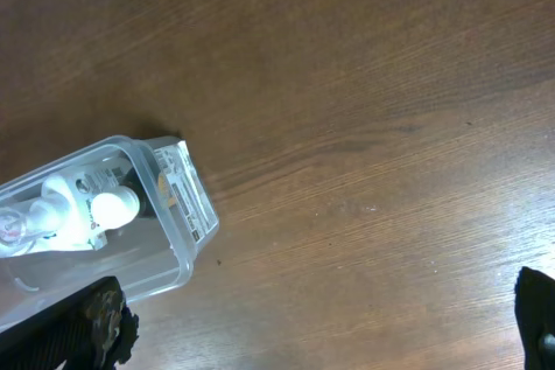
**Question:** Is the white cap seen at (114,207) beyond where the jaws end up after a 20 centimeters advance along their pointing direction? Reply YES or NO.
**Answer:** NO

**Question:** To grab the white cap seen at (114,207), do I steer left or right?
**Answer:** Going by the photo, left.

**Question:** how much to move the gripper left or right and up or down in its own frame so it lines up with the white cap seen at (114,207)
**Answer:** It's 14.5 centimeters to the left and 8.1 centimeters down.

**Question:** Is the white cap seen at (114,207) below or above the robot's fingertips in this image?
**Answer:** The white cap seen at (114,207) appears above the robot's fingertips in the image.

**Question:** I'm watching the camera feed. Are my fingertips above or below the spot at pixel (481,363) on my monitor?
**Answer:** The fingertips appear above the spot at pixel (481,363) in the picture.

